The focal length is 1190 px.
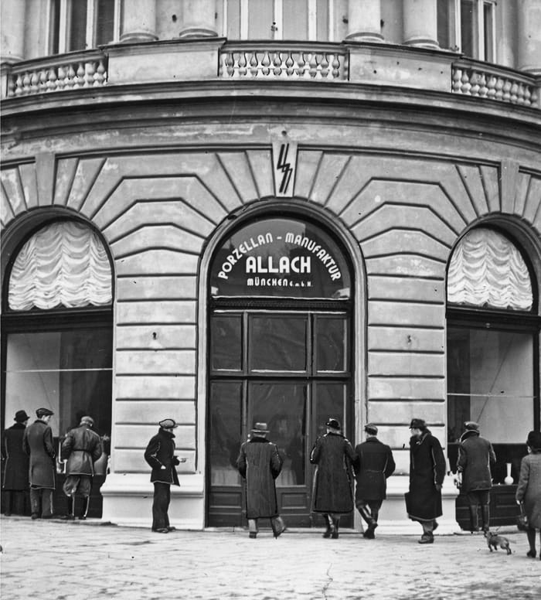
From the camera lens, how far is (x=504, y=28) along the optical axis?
21859 millimetres

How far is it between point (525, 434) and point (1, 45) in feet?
38.2

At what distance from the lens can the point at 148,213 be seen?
19547 millimetres

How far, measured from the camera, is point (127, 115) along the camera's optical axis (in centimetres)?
1967

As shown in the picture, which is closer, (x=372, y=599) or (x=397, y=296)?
(x=372, y=599)

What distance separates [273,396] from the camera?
19.4 metres

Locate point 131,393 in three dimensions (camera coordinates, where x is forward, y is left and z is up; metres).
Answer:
(19.23, 2.23, -1.51)

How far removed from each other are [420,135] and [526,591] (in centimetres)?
943

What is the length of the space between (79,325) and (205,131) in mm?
3962

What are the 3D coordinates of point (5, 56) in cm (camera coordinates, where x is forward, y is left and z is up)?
(2117, 470, 432)

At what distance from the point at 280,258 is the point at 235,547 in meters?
5.37

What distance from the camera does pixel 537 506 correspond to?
1563 cm

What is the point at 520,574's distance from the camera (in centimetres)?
1377

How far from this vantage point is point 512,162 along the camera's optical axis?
20.6 meters

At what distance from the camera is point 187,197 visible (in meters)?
19.5

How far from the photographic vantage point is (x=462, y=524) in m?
19.9

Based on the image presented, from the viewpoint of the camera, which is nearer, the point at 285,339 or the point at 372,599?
the point at 372,599

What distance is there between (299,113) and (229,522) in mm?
6683

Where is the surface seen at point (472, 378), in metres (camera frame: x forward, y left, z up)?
(20.91, -3.54, -1.37)

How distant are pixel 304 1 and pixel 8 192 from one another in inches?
239
